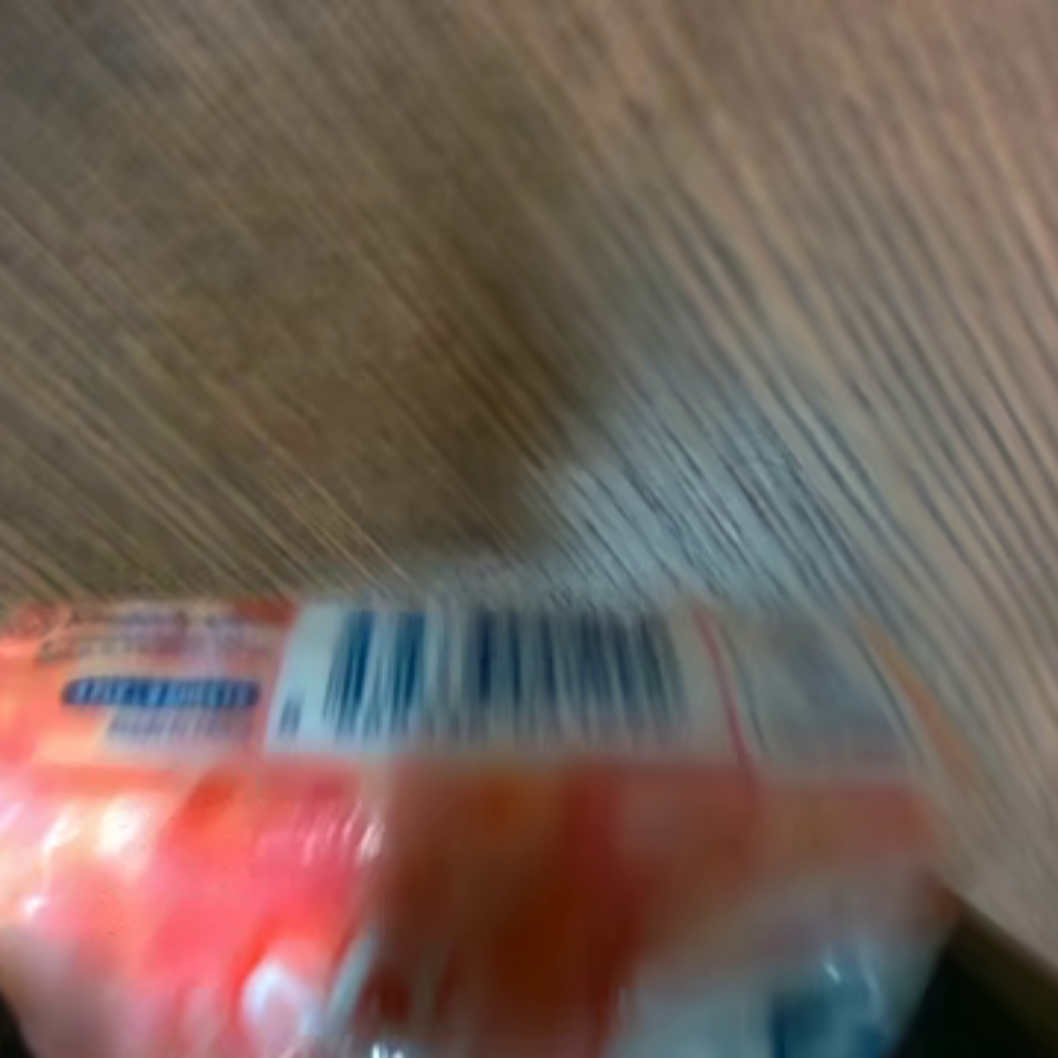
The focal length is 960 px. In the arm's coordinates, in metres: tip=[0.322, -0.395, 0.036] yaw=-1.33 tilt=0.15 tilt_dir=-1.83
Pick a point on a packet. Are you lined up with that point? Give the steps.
Packet: at (310, 827)
Spot straight below the gripper: (412, 616)
Offset right in the image ≈ -0.012 m
Offset up in the image ≈ 0.022 m (as if seen from straight overhead; perspective puts the point's pixel below the landing spot)
Image right, in the arm's axes = (cos(yaw), sin(yaw)) = (cos(-1.33), sin(-1.33)) = (0.238, -0.971)
Image up, in the arm's axes = (-sin(yaw), cos(yaw)) = (0.971, 0.238)
Move = offset right × image right + offset up × image up = -0.012 × (0.238, -0.971) + 0.022 × (0.971, 0.238) = (0.019, 0.017) m
Target = tip + move = (0.322, -0.395) + (0.019, 0.017) = (0.341, -0.378) m
Length of the move = √(0.019² + 0.017²) = 0.025 m
Lined up (within 0.02 m)? 0.025 ≥ 0.02, so no
